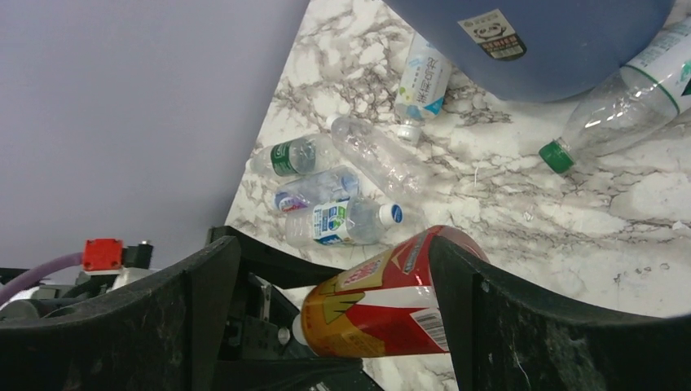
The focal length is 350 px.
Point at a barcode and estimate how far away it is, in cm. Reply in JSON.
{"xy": [428, 317], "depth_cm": 19.3}
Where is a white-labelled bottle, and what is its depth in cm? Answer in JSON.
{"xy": [425, 75], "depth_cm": 45.6}
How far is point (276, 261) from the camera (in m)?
0.28
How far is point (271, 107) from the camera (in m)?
0.80
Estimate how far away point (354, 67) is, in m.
0.64
